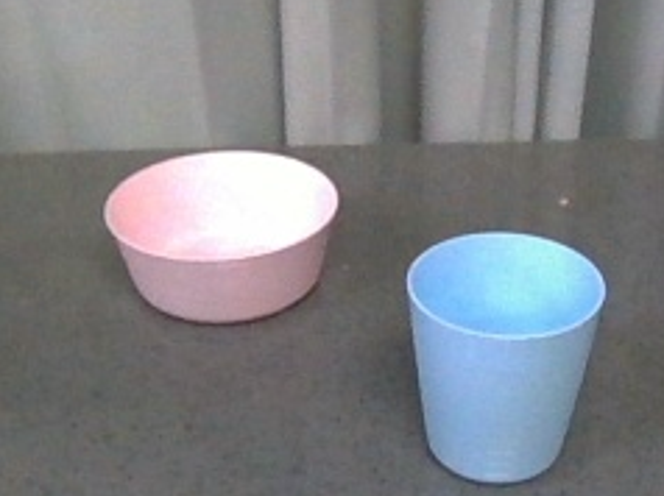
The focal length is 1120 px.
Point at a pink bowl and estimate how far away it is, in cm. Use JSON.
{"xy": [219, 232], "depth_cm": 62.9}
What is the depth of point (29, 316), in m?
0.573
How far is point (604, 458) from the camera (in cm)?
47.3
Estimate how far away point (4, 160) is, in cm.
73.5
